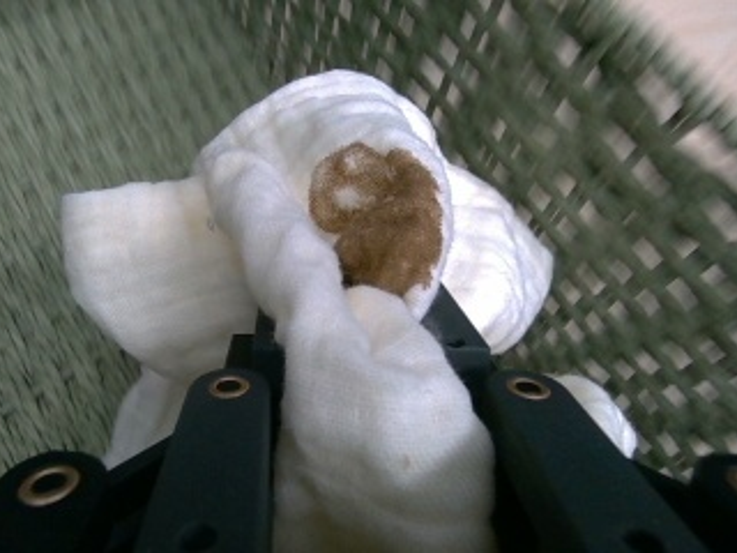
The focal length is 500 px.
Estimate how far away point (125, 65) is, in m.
0.219
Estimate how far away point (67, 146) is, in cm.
20.4
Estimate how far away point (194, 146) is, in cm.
21.2
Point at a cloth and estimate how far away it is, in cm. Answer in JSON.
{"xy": [325, 201], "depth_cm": 9.5}
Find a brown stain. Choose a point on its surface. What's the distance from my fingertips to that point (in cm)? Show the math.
Where the fingertips would meet: at (346, 309), depth ≈ 11.4 cm
Brown stain: at (388, 224), depth ≈ 9.0 cm
Forward = object depth − fingertip depth = 9.0 − 11.4 = -2.4 cm
Right of the fingertips ≈ 0.6 cm
Down from the fingertips ≈ -1.7 cm
Distance = √(forward² + right² + down²) = √((-2.4)² + 0.6² + (-1.7)²) = 3.0 cm
